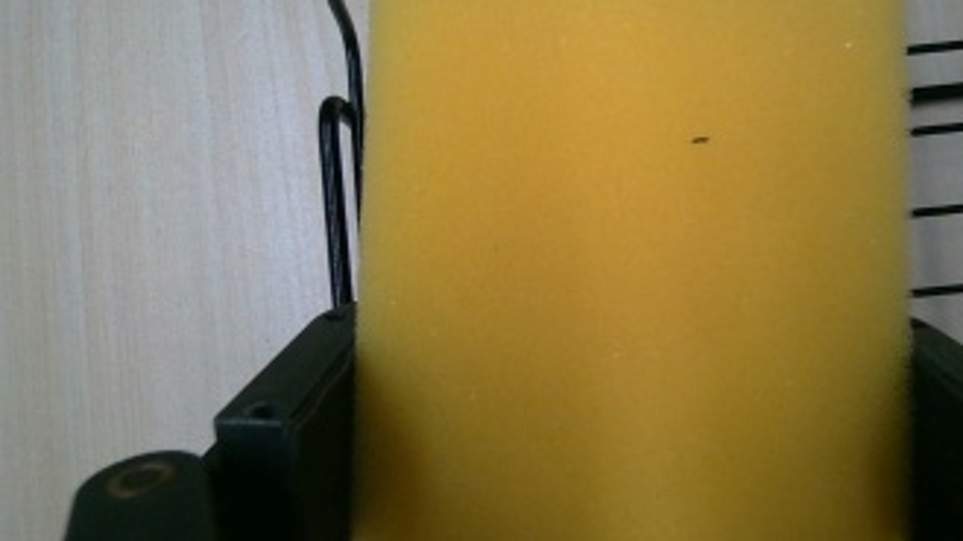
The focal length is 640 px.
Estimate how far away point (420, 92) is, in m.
0.08
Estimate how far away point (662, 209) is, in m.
0.08
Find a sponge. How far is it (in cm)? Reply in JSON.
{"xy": [633, 290], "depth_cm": 7.5}
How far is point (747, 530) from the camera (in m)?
0.07
